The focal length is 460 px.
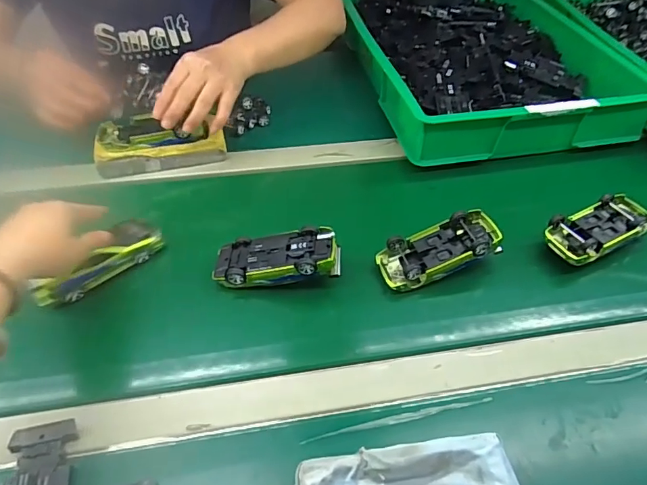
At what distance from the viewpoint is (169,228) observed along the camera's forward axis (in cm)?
68.7

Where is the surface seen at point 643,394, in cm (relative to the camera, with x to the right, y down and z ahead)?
(29.2, 13.9, 41.1)

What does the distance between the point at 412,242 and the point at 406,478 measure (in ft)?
0.797

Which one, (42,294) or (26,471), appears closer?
(26,471)

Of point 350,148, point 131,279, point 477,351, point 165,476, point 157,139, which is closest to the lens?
point 165,476

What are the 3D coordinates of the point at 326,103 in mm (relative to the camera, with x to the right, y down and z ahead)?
(8, -295, 972)

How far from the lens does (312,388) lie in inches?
16.34

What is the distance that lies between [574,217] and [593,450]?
0.265m

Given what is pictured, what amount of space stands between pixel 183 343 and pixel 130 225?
199mm

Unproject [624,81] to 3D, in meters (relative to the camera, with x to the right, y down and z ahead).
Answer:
(0.453, -0.243, 0.674)

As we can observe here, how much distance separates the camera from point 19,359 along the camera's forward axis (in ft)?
1.533

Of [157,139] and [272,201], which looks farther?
[272,201]

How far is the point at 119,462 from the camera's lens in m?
0.360

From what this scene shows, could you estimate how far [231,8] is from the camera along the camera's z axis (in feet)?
2.574

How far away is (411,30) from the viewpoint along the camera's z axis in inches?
32.16

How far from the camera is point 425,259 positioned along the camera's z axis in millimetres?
489

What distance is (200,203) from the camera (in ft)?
2.319

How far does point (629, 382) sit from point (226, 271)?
40.2 centimetres

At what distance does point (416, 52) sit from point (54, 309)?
0.664m

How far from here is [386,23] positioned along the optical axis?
2.750ft

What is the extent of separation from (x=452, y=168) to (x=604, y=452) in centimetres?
40.2

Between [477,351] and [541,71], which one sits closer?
[477,351]

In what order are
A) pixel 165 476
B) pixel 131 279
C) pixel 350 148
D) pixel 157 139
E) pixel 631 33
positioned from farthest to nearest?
pixel 631 33
pixel 350 148
pixel 157 139
pixel 131 279
pixel 165 476
